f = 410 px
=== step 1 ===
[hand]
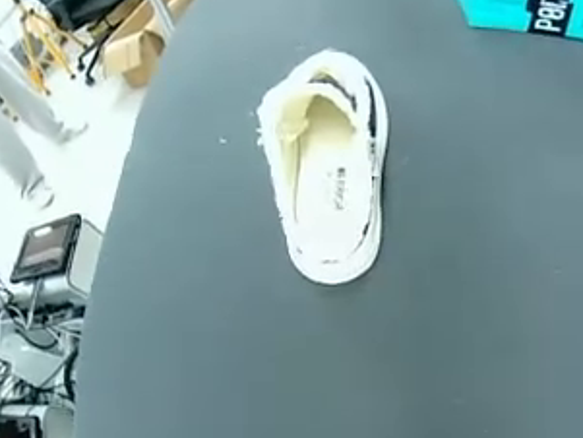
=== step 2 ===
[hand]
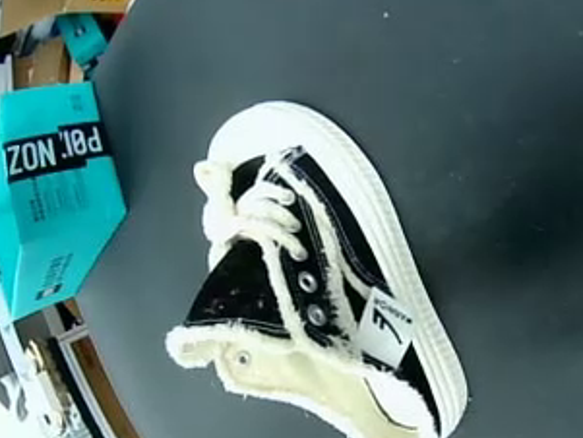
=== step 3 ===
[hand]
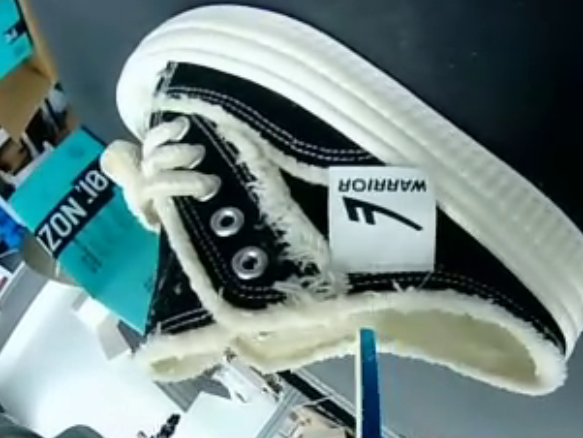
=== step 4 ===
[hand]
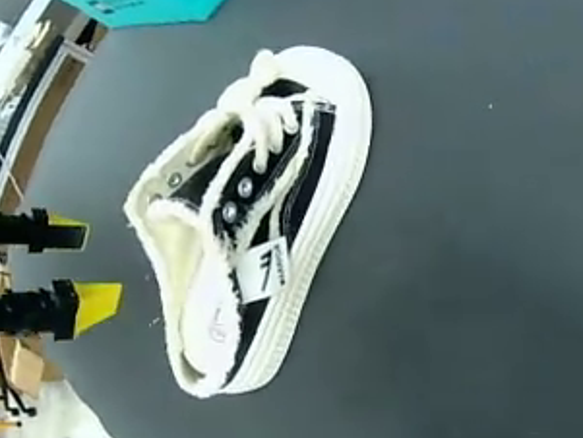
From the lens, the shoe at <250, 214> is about twenty-four centimetres away.
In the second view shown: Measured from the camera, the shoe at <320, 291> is twenty centimetres away.
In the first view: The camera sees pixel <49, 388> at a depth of one hundred five centimetres.
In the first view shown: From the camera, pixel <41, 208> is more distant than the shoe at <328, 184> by one hundred forty-six centimetres.
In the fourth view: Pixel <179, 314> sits twenty-eight centimetres from the camera.
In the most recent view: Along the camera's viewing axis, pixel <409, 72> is twenty-nine centimetres out.
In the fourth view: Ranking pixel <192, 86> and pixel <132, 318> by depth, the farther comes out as pixel <192, 86>.
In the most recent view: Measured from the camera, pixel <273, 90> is twenty-seven centimetres away.
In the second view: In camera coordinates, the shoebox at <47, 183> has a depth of forty-three centimetres.
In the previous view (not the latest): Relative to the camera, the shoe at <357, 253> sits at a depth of thirteen centimetres.
